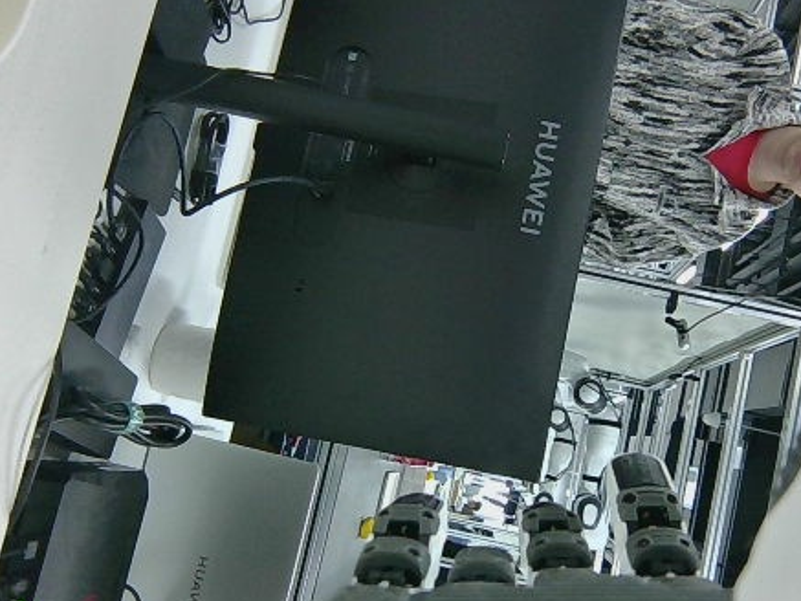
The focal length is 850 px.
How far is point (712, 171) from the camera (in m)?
1.802
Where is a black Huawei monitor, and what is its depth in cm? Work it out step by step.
Location: (396, 312)
Endpoints: (256, 141), (589, 204)
Size in pixels = sqrt((589 - 256)**2 + (204 - 141)**2) = 339 px
True size ~ 31.9 cm
Depth = focal length * true size / size in pixels = 850 * 31.9 / 339 = 80.0 cm
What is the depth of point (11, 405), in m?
0.528
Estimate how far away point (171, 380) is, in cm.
89.9
